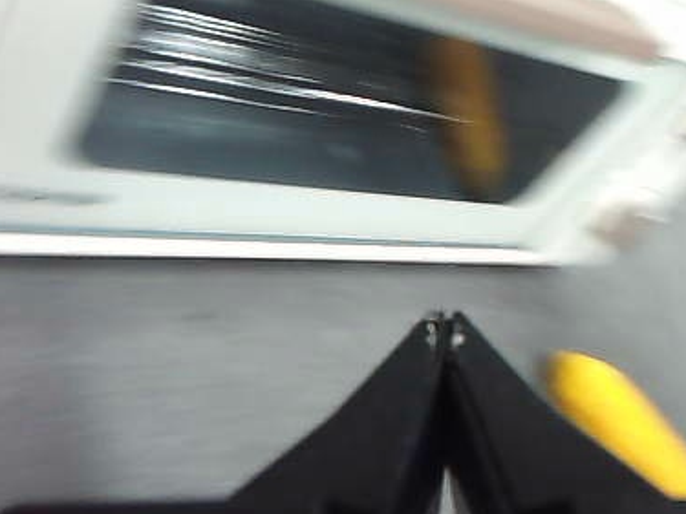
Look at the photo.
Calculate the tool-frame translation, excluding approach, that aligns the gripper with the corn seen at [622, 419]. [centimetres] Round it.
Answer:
right 9 cm, down 18 cm
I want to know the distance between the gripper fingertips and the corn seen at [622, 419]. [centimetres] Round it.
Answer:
~31 cm
